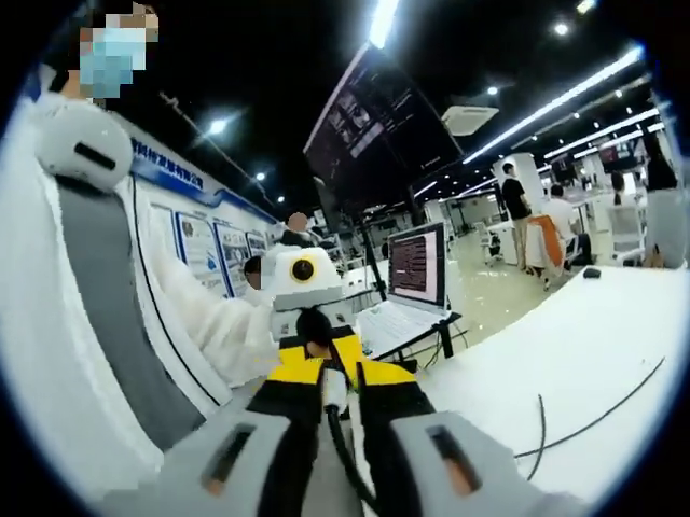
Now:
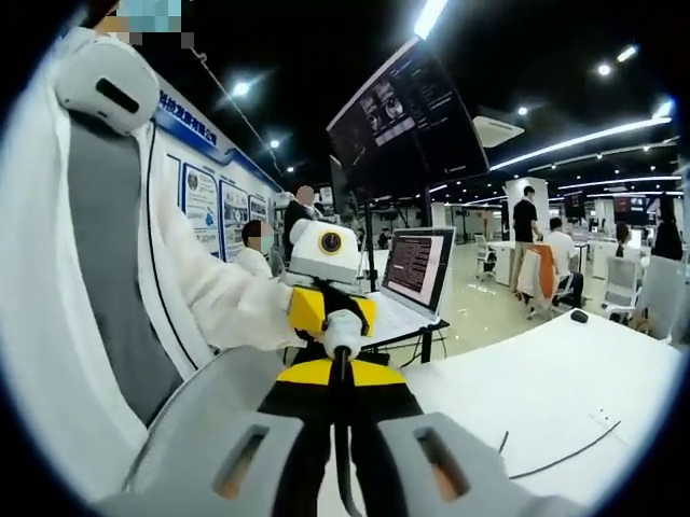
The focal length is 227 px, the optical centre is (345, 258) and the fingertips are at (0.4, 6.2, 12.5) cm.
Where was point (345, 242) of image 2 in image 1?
[318, 265]
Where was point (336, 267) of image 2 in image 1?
[319, 291]
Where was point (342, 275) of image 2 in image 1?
[329, 295]
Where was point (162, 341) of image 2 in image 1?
[178, 384]
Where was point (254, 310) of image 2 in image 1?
[261, 338]
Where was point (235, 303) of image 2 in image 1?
[242, 337]
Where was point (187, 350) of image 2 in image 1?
[208, 391]
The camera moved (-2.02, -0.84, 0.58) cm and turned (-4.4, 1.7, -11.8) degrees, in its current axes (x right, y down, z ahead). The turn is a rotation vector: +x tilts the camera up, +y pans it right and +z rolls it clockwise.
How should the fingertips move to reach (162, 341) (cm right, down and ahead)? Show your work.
In image 1: (178, 384)
Lens distortion: too large to triangulate
Depth ≈ 20.1 cm
Right of the camera ≈ -23.0 cm
Down from the camera ≈ 10.5 cm
Offset = (right, down, depth) - fingertips = (-23.0, 10.5, 20.1) - (0.4, 6.2, 12.5) = (-23.4, 4.3, 7.6) cm
Between the fingers? no
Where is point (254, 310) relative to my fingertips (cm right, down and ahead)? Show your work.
In image 1: (261, 338)
Lens distortion: too large to triangulate
Depth ≈ 30.5 cm
Right of the camera ≈ -13.1 cm
Down from the camera ≈ 7.5 cm
Offset = (right, down, depth) - fingertips = (-13.1, 7.5, 30.5) - (0.4, 6.2, 12.5) = (-13.5, 1.3, 18.0) cm
Between the fingers? no
